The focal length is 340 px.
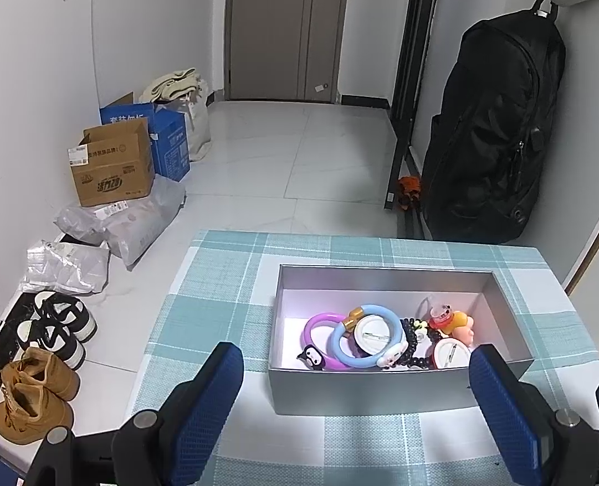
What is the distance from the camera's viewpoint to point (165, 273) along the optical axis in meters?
0.950

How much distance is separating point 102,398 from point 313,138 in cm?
156.1

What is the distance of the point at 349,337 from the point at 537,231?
17.28 inches

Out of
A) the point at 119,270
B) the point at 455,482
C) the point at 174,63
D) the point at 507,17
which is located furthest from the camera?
the point at 174,63

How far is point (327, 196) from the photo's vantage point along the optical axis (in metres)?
1.297

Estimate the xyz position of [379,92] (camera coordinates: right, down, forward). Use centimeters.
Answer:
(54.2, -109.9, 226.1)

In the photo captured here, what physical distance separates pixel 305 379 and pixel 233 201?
44.14 inches

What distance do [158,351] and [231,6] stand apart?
247.3 centimetres

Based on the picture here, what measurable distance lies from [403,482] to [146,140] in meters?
1.168

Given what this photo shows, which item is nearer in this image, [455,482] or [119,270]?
[455,482]

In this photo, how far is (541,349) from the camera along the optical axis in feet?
0.830

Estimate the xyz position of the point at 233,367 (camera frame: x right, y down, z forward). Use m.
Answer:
(-0.022, 0.040, 0.104)

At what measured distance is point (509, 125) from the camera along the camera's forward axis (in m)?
0.404

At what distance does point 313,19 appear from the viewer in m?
1.986

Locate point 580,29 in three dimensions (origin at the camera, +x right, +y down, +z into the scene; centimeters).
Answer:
(40.9, -34.7, 31.1)

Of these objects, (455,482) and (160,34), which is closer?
(455,482)

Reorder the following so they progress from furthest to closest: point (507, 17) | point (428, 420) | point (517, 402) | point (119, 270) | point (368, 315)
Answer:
point (119, 270) > point (507, 17) > point (368, 315) > point (428, 420) > point (517, 402)

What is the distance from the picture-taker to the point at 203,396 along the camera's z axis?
0.273 ft

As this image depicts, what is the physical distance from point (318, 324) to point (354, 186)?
1140mm

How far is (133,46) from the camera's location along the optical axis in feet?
3.932

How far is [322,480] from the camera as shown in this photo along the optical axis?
7.21 inches

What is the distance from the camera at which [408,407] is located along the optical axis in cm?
21.3
